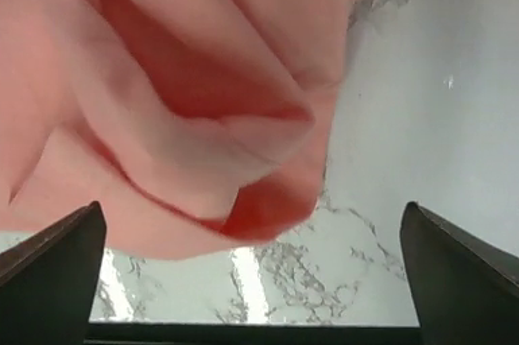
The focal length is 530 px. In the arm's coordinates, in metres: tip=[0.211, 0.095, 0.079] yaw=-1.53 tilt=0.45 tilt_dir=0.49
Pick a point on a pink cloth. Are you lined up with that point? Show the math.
Pink cloth: pixel (93, 10)
Going straight down, the gripper lands at: (269, 170)
Offset right in the picture ≈ -0.050 m
Offset up in the picture ≈ 0.052 m
Picture right, in the arm's axes = (cos(yaw), sin(yaw)) = (cos(-1.53), sin(-1.53)) = (0.041, -0.999)
Picture up, in the arm's axes = (-sin(yaw), cos(yaw)) = (0.999, 0.041)
Move = offset right × picture right + offset up × picture up = -0.050 × (0.041, -0.999) + 0.052 × (0.999, 0.041) = (0.050, 0.052) m
New position = tip + move = (0.211, 0.095) + (0.050, 0.052) = (0.261, 0.147) m
Length of the move = √(0.050² + 0.052²) = 0.072 m
Lined up (within 0.02 m)? 0.072 ≥ 0.02, so no
